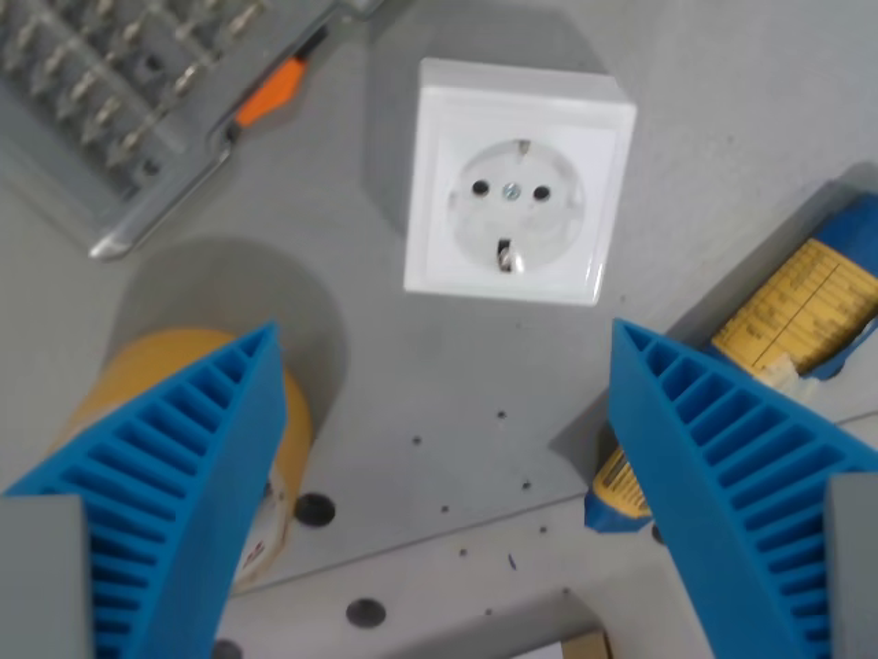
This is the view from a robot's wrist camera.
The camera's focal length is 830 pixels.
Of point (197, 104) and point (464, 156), point (197, 104) is lower.
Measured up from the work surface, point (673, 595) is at 0 mm.
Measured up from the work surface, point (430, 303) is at 0 mm.
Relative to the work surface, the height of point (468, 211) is 37 mm.
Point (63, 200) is 21 mm above the work surface.
